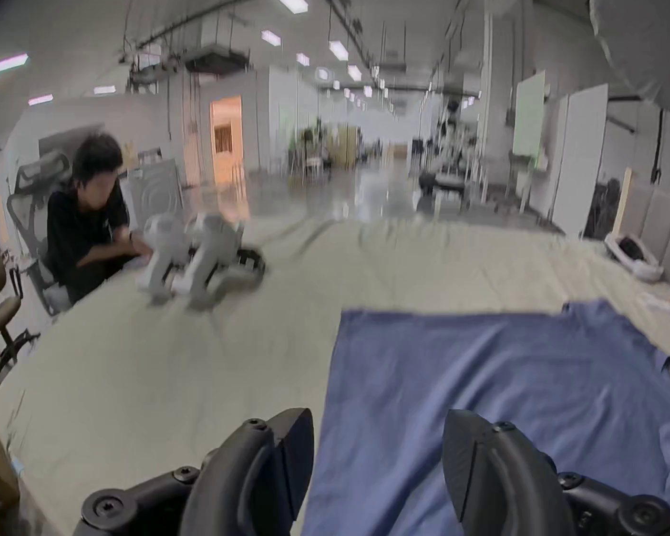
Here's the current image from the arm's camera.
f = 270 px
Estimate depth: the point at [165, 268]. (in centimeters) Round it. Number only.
59

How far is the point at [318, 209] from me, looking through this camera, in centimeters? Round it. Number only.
358

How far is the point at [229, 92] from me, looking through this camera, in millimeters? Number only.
5941

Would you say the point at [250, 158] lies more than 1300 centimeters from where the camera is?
no

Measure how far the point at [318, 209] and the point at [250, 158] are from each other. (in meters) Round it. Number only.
4.18

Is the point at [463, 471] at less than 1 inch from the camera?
no

